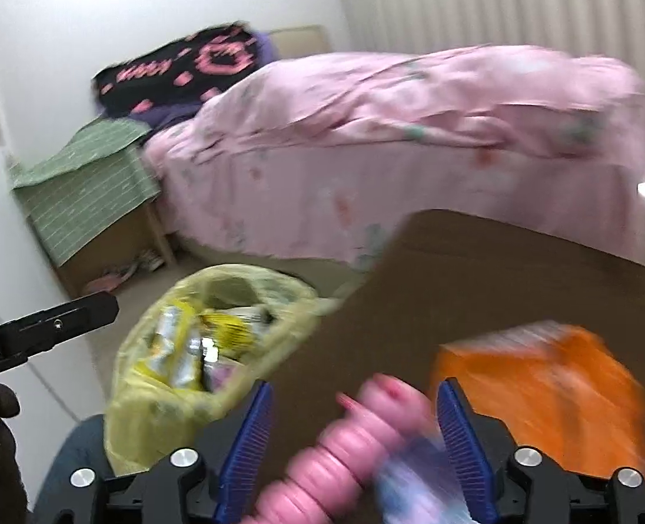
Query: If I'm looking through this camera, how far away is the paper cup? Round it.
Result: No paper cup in view.
